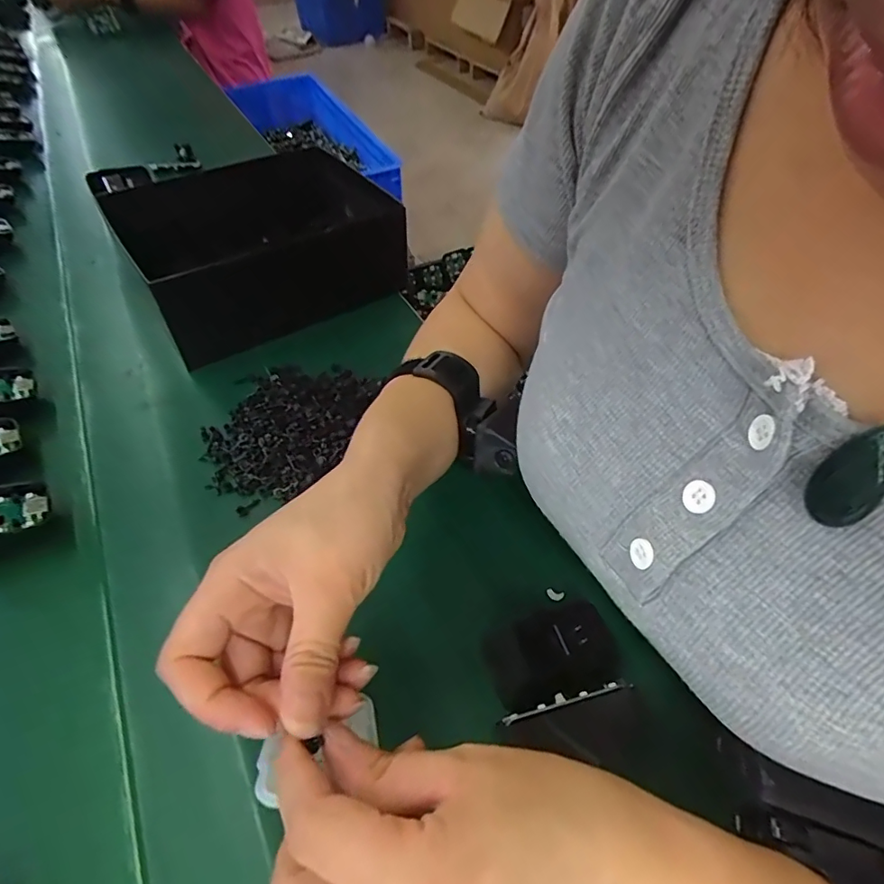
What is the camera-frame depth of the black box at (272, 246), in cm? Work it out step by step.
Edge pixels: (153, 299), (401, 204)
Physical span parallel to the image plane ≈ 26.3 cm
Span in the image = √((401 − 153)² + (299 − 204)²) = 266 px
Focal length ≈ 510 px
Distance from the camera = focal length × physical span / span in the image = 510 × 26.3 / 266 = 50.4 cm
